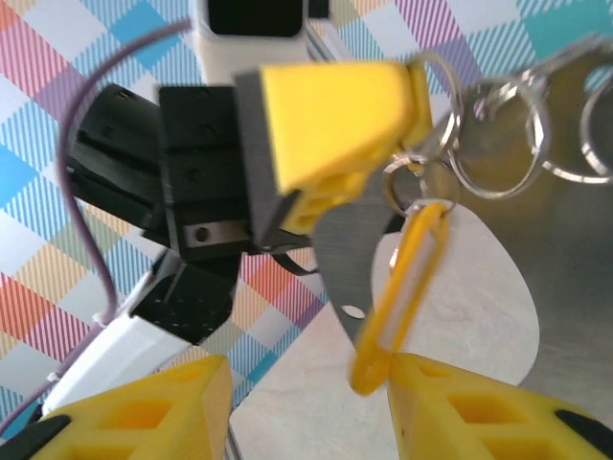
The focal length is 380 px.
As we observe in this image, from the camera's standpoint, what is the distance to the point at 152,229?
0.230m

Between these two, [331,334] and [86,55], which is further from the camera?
[331,334]

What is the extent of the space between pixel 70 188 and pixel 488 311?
1.970ft

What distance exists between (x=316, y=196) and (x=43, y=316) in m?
0.788

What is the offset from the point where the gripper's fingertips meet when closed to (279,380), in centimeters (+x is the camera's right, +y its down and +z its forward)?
(-5.1, 28.7, 71.6)

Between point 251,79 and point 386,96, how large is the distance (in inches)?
1.74

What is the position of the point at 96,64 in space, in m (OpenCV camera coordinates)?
(-0.358, -0.290, 0.649)

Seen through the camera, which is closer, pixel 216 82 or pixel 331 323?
pixel 216 82

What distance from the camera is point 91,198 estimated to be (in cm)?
22.1

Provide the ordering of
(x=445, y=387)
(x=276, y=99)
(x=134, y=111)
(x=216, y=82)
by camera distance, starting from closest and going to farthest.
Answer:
(x=445, y=387) → (x=276, y=99) → (x=216, y=82) → (x=134, y=111)

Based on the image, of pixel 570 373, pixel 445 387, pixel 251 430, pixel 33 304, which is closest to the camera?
pixel 445 387

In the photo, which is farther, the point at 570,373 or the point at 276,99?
the point at 570,373

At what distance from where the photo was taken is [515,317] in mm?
566

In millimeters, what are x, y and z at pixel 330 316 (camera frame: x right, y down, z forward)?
(64, 190, 840)

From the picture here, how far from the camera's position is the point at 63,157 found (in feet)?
0.676

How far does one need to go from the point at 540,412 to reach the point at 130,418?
0.073 m

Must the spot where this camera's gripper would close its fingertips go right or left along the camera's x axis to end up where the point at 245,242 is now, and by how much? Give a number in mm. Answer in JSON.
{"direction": "left", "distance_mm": 25}

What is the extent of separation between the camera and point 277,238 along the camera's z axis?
12.0 cm

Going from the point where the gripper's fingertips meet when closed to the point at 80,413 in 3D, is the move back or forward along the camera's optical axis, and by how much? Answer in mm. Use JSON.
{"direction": "back", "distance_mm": 28}

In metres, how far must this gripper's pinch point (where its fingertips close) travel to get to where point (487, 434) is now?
0.045

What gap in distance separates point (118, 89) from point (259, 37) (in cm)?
9.7

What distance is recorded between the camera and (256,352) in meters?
0.906

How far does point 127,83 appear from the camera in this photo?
0.676 metres

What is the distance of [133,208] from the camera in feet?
0.728

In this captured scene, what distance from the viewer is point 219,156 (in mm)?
146

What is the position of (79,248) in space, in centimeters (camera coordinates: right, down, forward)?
(-41.6, 3.3, 70.0)

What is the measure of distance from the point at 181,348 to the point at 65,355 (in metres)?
0.608
